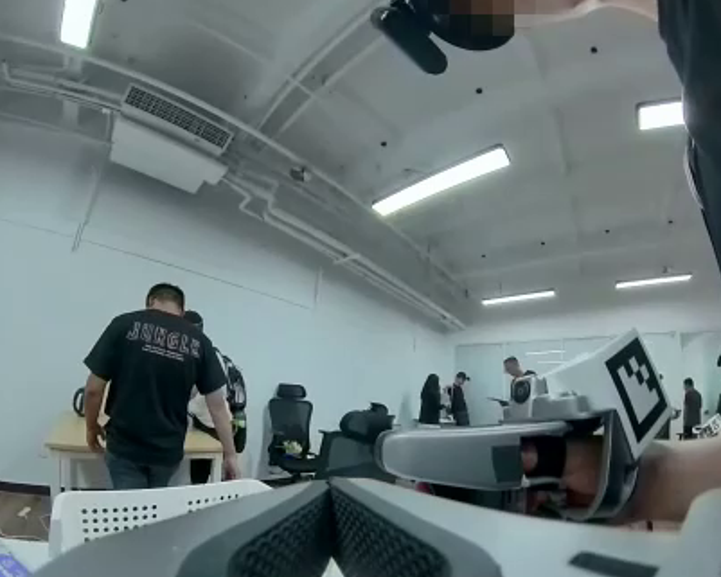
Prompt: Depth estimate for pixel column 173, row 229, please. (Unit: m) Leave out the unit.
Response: 2.406

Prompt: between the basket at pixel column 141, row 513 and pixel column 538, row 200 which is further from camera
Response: pixel column 538, row 200

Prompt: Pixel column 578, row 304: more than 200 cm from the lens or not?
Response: yep

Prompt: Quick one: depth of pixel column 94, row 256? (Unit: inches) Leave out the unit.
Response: 70.3

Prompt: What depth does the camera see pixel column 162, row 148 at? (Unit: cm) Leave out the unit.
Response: 186.5

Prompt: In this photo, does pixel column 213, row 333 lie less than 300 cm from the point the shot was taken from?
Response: yep

